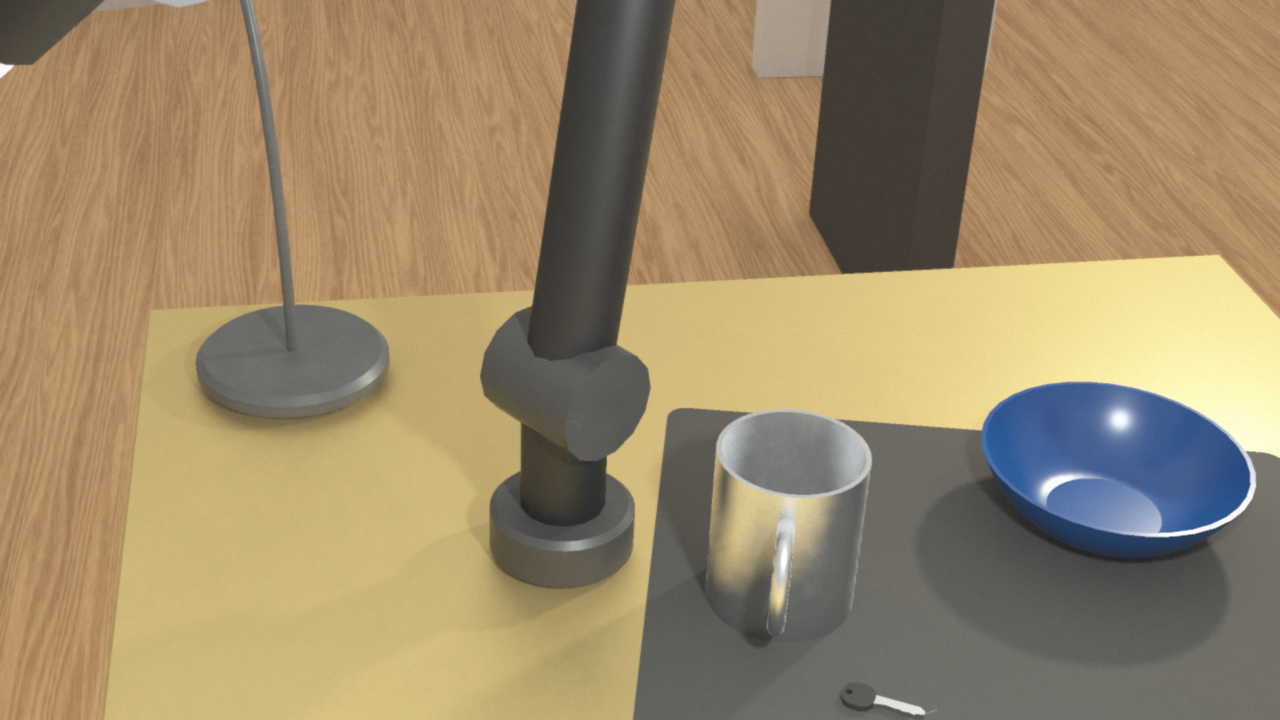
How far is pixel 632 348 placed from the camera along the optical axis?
1279 millimetres

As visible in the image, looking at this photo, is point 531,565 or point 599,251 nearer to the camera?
point 599,251

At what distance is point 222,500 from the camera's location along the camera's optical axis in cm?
110.3

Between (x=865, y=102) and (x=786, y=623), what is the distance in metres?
1.783

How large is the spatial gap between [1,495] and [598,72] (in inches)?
63.23

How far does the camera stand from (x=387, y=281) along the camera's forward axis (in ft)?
9.117

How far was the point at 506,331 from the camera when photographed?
1.006m

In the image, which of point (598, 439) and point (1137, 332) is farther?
point (1137, 332)

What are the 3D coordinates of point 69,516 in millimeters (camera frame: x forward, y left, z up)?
(2232, 727, -199)

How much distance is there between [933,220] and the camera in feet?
8.183

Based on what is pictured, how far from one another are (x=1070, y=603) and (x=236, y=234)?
6.855 feet

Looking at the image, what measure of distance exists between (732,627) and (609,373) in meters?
0.168

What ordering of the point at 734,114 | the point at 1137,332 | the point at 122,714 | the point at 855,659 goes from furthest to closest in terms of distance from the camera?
the point at 734,114 → the point at 1137,332 → the point at 855,659 → the point at 122,714

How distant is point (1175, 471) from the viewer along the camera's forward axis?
3.754 ft

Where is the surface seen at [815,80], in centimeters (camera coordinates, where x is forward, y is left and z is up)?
(354.9, -35.5, 56.6)

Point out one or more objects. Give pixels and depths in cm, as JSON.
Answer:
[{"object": "mug", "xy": [783, 538], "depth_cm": 94.8}]

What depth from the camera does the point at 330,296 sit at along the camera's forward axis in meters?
2.731

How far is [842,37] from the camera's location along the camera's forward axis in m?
2.778
